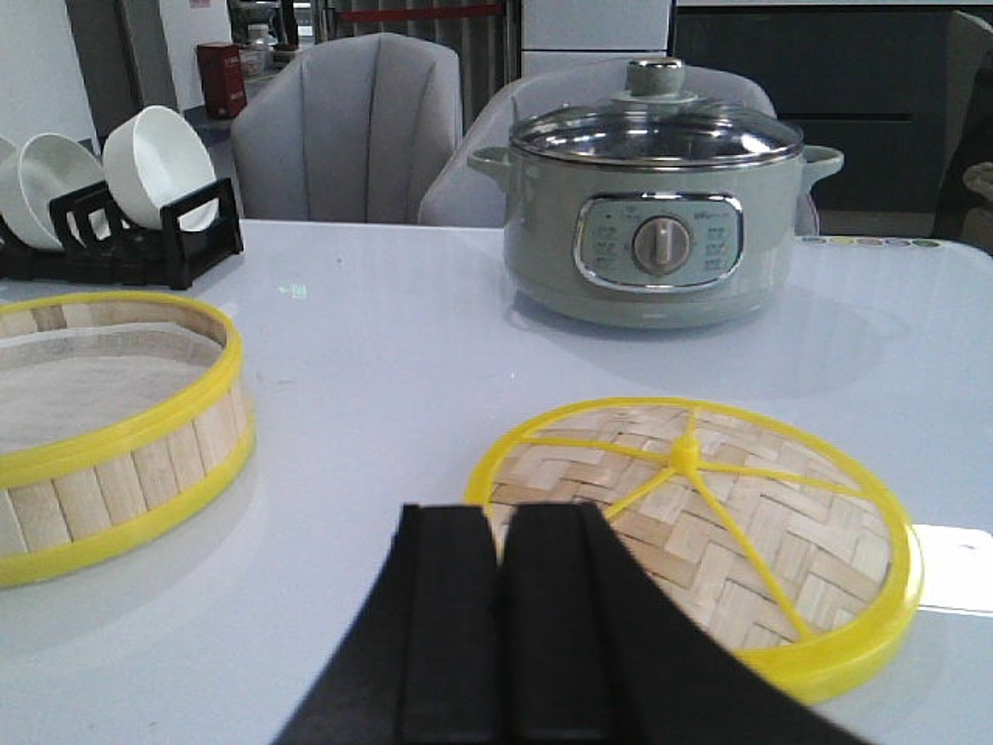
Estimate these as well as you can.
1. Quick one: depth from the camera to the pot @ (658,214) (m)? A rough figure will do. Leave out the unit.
0.54
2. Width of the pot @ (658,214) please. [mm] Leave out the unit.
246
